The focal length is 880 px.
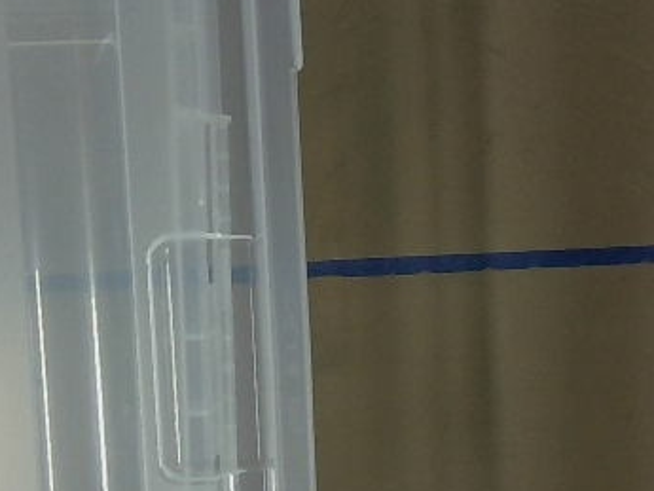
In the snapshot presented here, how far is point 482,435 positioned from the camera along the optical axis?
0.494 metres

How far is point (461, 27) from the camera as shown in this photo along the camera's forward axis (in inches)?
19.21

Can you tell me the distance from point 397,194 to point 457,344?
0.089 m

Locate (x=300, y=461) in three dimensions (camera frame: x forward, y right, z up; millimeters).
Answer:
(301, -9, -75)

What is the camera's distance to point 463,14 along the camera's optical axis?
488 millimetres

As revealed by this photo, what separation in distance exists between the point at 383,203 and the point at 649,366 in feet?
0.575

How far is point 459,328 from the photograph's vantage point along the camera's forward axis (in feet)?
1.612

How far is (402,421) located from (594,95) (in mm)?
206

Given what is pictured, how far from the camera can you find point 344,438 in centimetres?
48.6

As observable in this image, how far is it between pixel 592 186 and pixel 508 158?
0.160 ft

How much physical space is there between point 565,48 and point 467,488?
24.7 cm

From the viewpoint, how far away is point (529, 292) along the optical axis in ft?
1.623

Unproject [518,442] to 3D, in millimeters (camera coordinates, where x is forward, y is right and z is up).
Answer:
(496, 107, -111)

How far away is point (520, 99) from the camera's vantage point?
49.2 centimetres

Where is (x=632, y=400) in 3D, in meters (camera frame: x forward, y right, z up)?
(0.502, 0.171, -0.088)

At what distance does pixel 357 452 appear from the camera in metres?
0.487

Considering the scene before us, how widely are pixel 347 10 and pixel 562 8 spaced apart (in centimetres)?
11.6

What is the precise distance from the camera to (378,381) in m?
0.487
